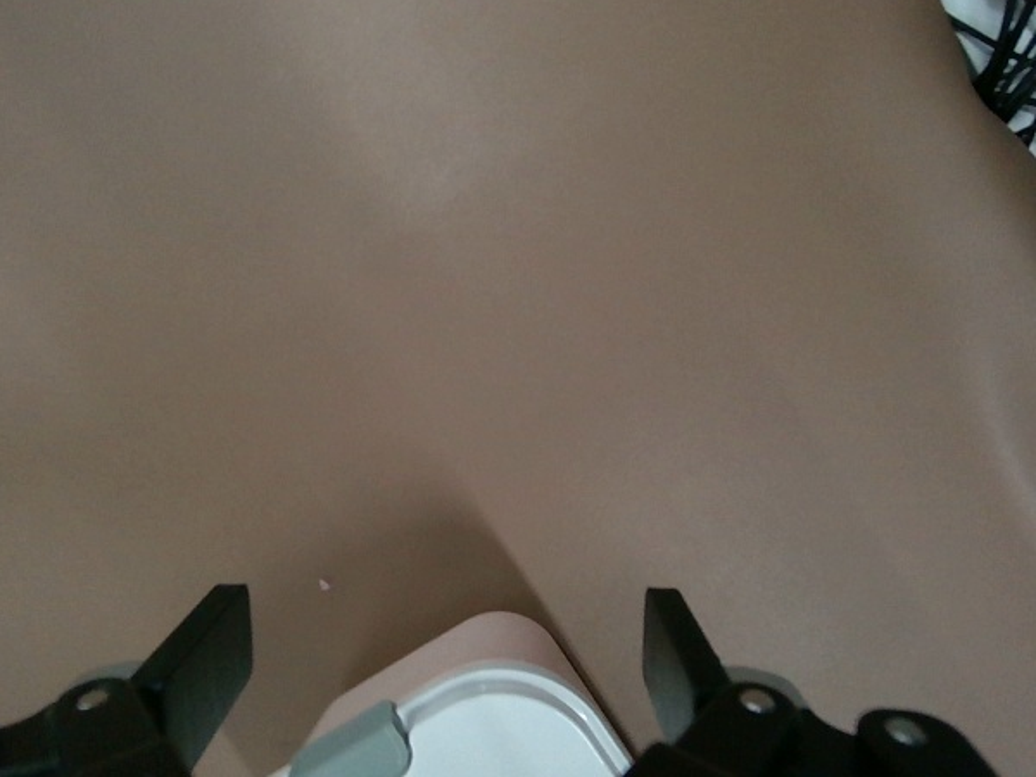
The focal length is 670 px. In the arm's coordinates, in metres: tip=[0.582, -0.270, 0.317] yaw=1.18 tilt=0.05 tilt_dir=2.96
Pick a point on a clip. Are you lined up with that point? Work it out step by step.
Clip: at (354, 746)
Spot straight below the gripper: (480, 439)
Gap right in the image ~ -0.062 m
Gap up in the image ~ -0.133 m
Image right, in the arm's axes = (cos(yaw), sin(yaw)) = (cos(1.18), sin(1.18)) = (0.381, 0.925)
Image up, in the arm's axes = (-sin(yaw), cos(yaw)) = (-0.925, 0.381)
Move = gap right * image right + gap up * image up = -0.062 * (0.381, 0.925) + (-0.133) * (-0.925, 0.381) = (0.099, -0.108) m
New position = tip + move = (0.582, -0.270) + (0.099, -0.108) = (0.681, -0.378) m
Distance to move = sqrt(0.099**2 + (-0.108)**2) = 0.147 m
Lined up (within 0.02 m)? 0.147 >= 0.02, so no
